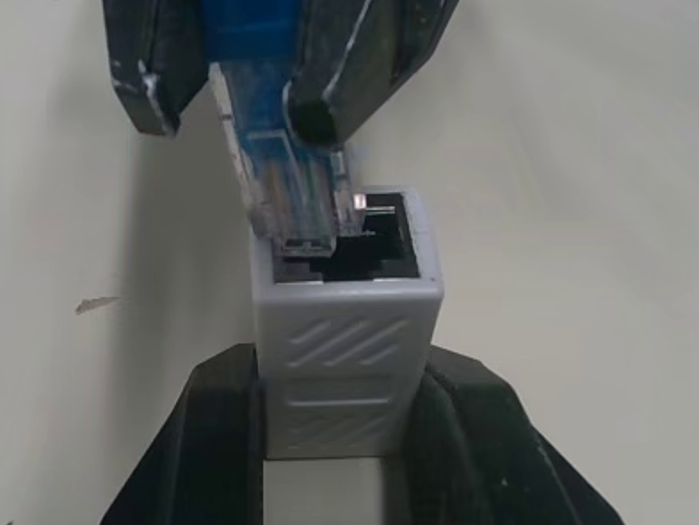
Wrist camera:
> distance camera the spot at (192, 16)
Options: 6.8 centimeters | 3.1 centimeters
6.8 centimeters
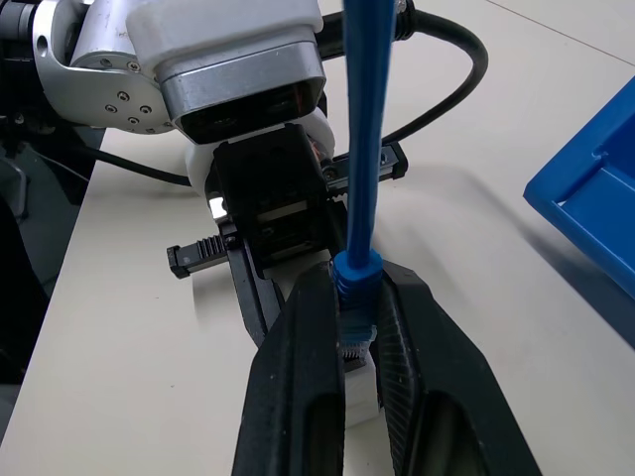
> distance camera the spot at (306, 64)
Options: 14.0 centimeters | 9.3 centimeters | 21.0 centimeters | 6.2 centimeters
9.3 centimeters
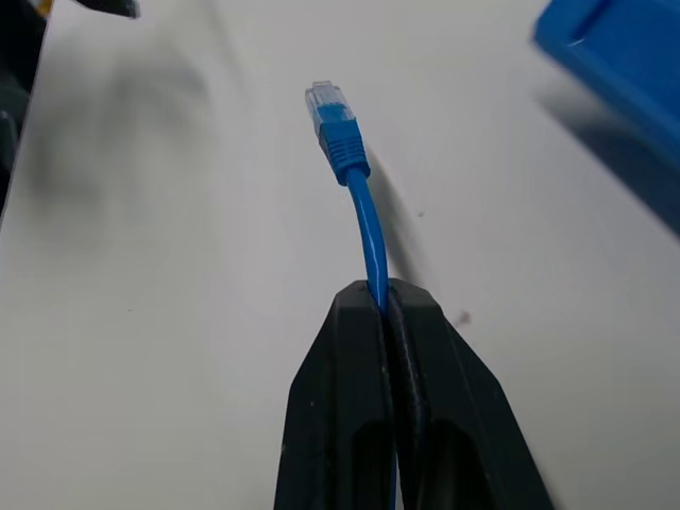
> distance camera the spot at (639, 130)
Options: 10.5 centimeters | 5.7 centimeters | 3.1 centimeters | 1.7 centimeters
10.5 centimeters
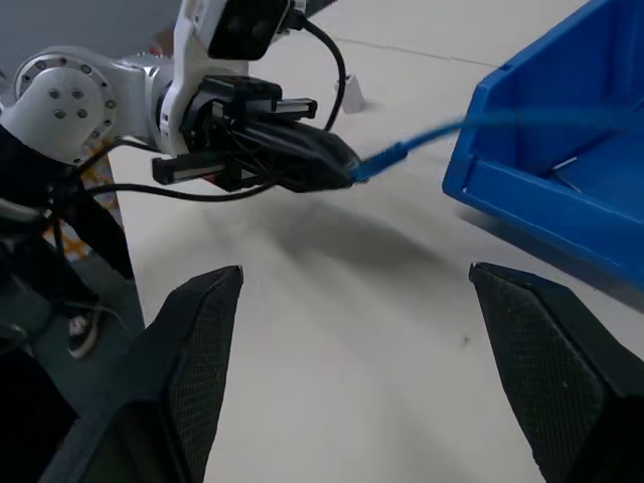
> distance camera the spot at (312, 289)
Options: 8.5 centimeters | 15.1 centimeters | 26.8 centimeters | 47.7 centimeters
26.8 centimeters
